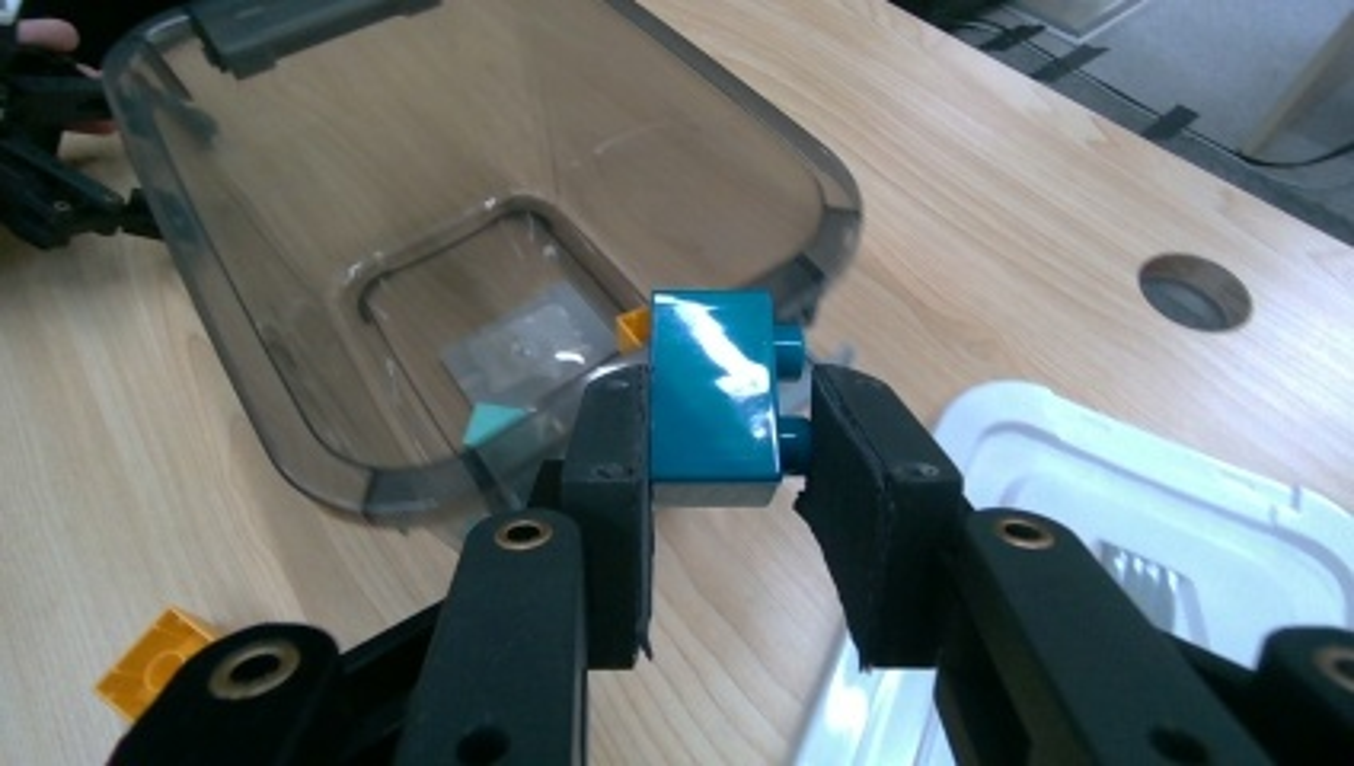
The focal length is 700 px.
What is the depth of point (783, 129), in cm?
20.4
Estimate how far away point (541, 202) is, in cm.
37.1
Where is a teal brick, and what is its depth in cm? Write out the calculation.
Position in the image: (713, 390)
Edges: (653, 388), (778, 384)
Size in pixels = √((778 - 653)² + (388 - 384)²) = 125 px
True size ≈ 1.8 cm
Distance = focal length × true size / size in pixels = 700 × 1.8 / 125 = 10.1 cm
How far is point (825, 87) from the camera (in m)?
0.42
